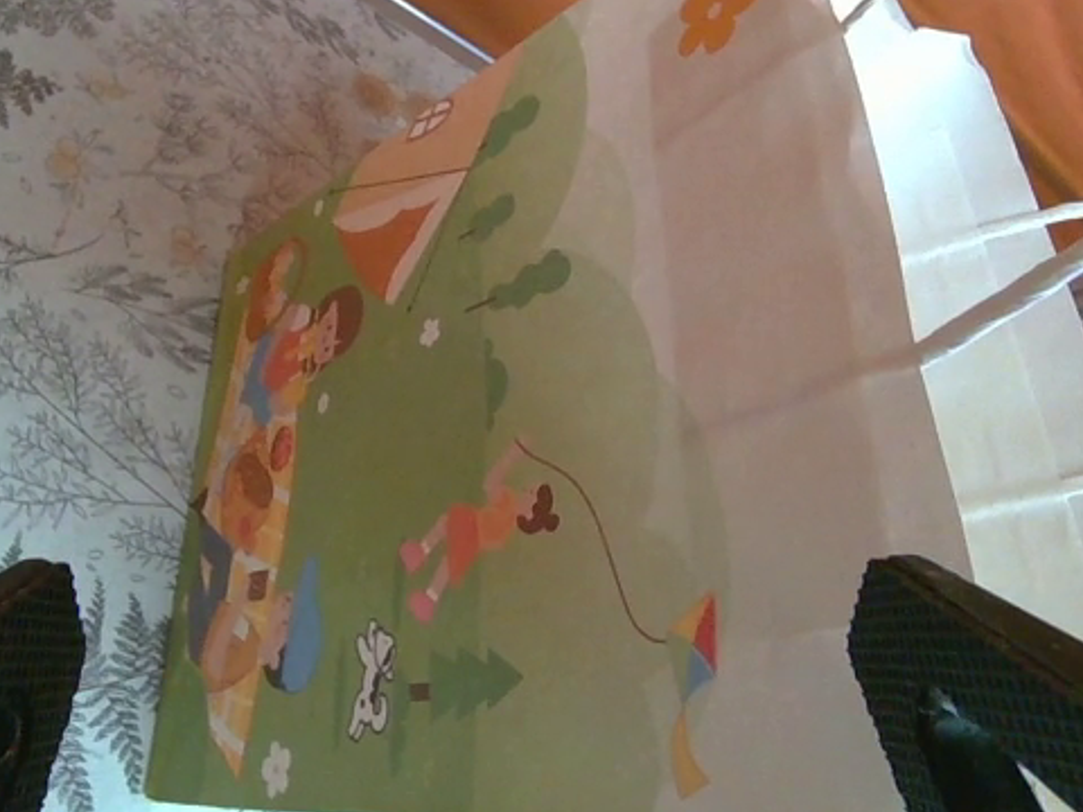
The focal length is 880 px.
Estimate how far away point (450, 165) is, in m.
0.28
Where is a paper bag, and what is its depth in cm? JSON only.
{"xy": [578, 366], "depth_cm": 20.5}
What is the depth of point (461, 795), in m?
0.19
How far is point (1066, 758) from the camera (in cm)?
6.3
